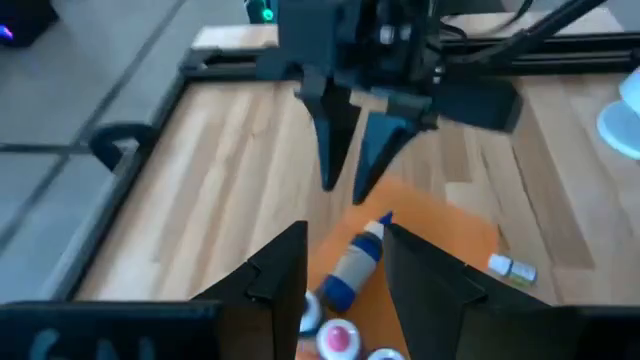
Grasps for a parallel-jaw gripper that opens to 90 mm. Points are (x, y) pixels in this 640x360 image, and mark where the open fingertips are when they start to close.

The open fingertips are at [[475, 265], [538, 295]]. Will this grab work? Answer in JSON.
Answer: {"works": false, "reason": "slips"}

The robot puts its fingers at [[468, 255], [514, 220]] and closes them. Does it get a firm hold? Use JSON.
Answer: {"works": false, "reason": "misses"}

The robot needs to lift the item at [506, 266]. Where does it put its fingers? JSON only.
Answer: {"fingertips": [[503, 287], [513, 256]]}

